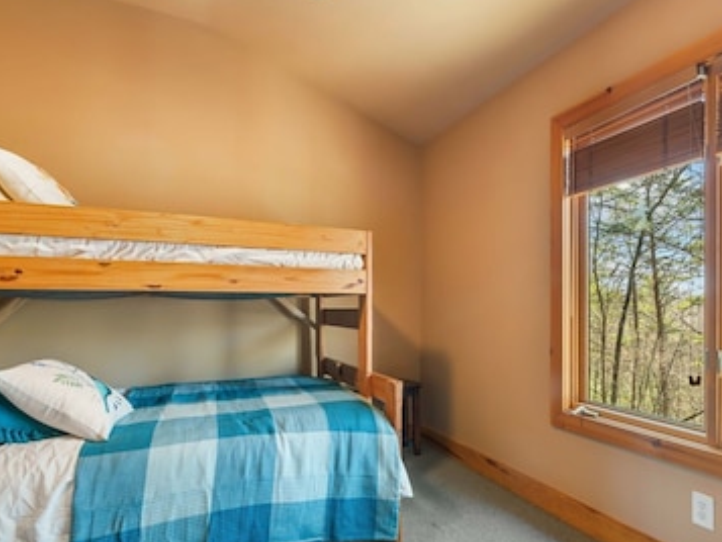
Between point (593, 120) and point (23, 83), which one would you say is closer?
point (593, 120)

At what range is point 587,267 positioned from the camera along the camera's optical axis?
200 cm

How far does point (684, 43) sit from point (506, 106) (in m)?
1.09

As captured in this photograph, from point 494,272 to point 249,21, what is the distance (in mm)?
2001

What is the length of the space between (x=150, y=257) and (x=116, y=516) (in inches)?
37.4

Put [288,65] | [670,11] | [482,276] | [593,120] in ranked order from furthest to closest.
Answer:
1. [288,65]
2. [482,276]
3. [593,120]
4. [670,11]

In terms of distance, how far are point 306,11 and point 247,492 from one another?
231 centimetres

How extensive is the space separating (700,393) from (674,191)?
80cm

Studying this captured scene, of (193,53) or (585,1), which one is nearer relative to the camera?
(585,1)

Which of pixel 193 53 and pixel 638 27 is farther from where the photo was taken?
pixel 193 53

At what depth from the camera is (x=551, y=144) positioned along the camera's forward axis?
216 centimetres

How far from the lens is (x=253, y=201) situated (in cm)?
319

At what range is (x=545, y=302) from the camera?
7.04 ft

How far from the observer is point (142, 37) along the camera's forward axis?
308 cm

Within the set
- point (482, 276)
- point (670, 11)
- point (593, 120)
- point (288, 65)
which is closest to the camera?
point (670, 11)

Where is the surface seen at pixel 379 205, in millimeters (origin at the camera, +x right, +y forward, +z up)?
(190, 3455, 472)

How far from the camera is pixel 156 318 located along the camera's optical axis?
9.97ft

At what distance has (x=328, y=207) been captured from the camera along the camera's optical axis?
335 centimetres

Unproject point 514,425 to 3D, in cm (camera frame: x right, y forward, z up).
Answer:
(87, 231, -87)

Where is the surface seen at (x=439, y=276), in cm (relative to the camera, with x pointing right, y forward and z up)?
(61, 322, -5)

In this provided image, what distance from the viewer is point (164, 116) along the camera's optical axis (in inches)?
122

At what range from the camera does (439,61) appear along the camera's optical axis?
254 cm

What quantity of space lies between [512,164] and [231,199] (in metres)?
1.79
